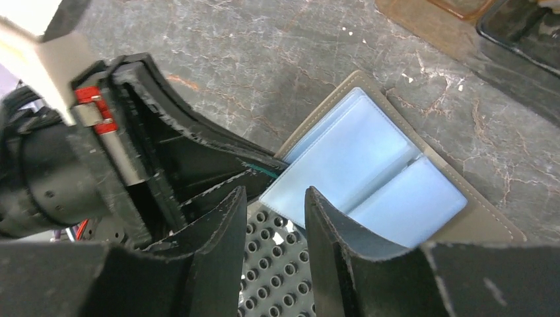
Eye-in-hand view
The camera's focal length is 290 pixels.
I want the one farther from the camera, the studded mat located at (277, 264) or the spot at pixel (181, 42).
spot at pixel (181, 42)
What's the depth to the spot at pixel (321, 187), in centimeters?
18.8
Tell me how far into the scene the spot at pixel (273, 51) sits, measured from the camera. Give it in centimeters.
25.8
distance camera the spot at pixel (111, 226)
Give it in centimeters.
34.0
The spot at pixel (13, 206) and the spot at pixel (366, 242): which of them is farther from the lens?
spot at pixel (13, 206)
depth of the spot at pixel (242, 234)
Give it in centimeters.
11.8
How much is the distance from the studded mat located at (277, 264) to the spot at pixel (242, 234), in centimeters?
11.5
